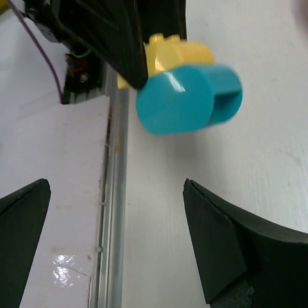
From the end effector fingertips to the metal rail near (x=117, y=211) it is 21.4 centimetres.
